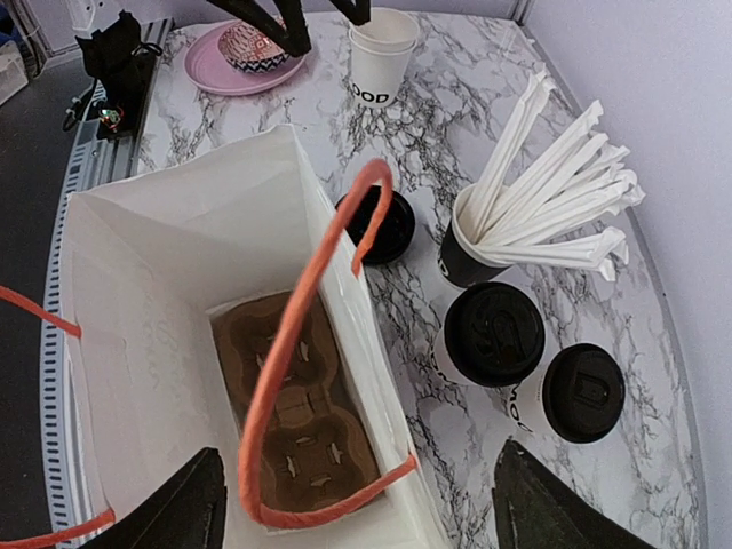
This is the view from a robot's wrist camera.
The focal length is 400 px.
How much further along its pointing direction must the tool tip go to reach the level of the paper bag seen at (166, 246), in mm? 137 mm forward.
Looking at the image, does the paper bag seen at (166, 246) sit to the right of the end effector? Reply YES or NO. NO
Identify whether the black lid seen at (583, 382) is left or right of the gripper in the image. From what I can see, right.
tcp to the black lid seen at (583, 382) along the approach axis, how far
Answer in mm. Still 155 mm.
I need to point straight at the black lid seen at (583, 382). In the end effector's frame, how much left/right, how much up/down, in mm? Go 192 mm right and 122 mm down.
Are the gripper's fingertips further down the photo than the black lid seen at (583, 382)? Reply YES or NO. YES.
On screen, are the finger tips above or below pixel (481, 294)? The finger tips appear below pixel (481, 294) in the image.
